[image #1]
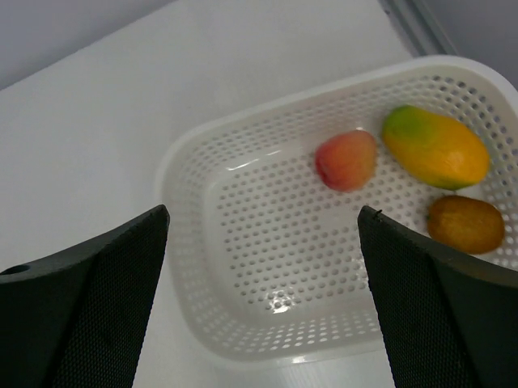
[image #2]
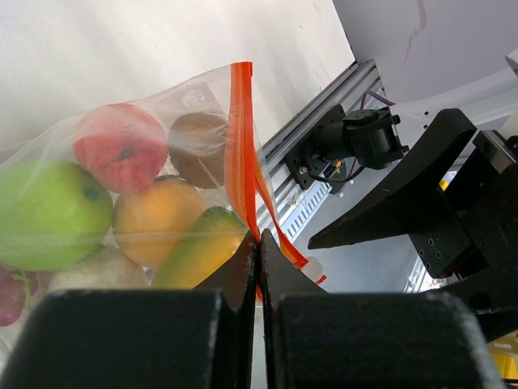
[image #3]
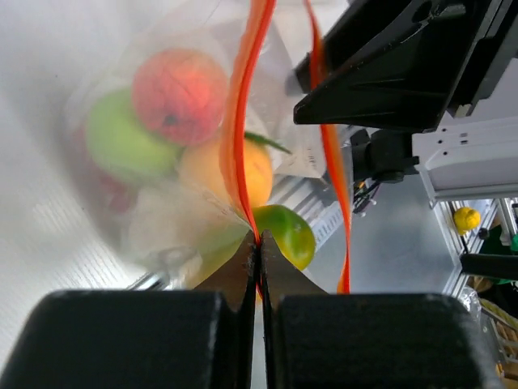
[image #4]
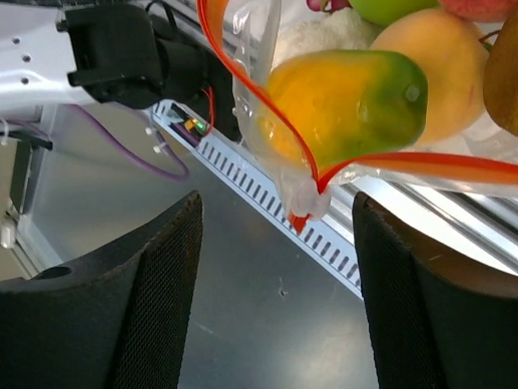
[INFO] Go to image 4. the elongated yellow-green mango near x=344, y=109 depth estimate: 7.0 in
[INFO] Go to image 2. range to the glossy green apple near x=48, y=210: 8.6 in
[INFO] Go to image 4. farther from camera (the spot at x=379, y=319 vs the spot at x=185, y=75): the spot at x=185, y=75
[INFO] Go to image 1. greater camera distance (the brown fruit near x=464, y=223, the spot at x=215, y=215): the spot at x=215, y=215
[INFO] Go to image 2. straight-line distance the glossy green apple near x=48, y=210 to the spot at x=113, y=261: 2.2 in
